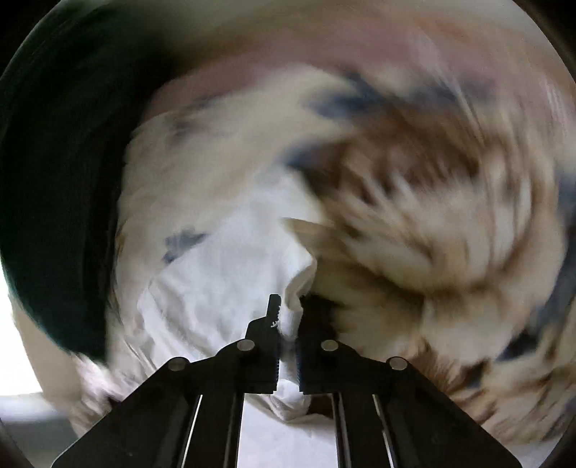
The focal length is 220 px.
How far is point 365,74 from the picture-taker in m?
0.11

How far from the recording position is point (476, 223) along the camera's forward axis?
0.251ft

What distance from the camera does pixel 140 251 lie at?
0.20 metres

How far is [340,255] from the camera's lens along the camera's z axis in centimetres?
11.1

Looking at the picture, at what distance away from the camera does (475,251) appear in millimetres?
76

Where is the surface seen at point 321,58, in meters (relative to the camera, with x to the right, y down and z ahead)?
(0.027, -0.141, 0.123)

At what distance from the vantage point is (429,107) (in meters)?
0.09

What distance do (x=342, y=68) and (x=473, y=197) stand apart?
119 mm

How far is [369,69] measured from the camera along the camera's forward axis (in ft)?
0.35

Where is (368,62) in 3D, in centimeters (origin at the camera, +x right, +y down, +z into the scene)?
(5.6, -12.5, 10.5)

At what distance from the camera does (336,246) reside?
0.11m

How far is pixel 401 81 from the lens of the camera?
9.6cm

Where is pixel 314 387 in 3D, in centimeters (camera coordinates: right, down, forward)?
(0.9, 4.4, 5.9)
